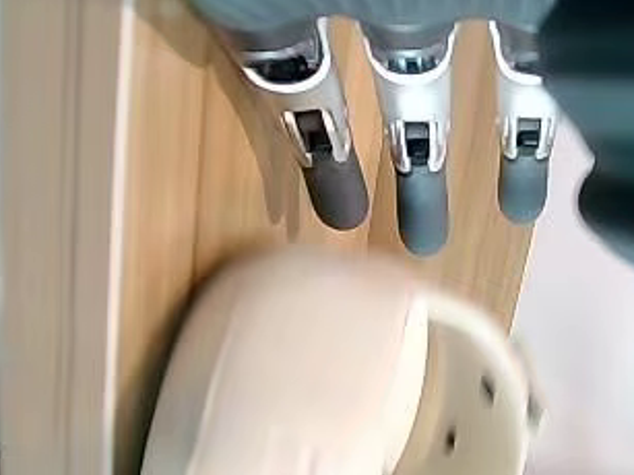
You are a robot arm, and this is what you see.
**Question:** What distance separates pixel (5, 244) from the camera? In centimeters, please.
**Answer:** 8.1 cm

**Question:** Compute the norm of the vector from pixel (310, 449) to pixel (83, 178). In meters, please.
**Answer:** 0.042 m

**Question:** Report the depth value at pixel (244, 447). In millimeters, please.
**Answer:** 80 mm

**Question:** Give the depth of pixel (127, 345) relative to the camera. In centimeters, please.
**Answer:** 8.2 cm

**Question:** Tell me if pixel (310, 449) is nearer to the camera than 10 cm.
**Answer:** yep

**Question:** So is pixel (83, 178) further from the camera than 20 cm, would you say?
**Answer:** nope

